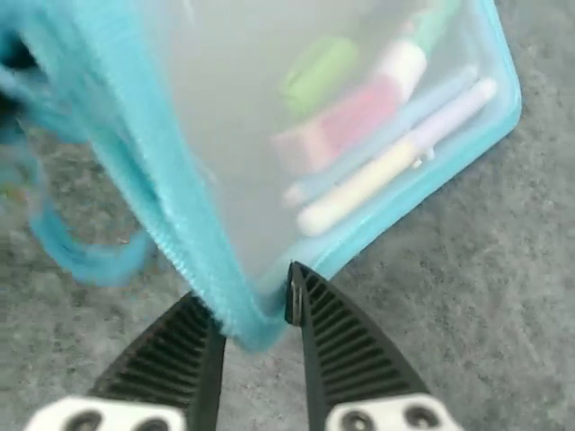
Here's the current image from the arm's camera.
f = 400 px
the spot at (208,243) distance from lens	110 mm
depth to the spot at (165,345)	94 mm
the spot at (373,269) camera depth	199 mm
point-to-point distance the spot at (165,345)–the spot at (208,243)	28 mm
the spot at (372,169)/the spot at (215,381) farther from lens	the spot at (372,169)
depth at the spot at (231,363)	183 mm
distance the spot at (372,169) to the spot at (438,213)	49 mm
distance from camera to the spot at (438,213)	208 mm
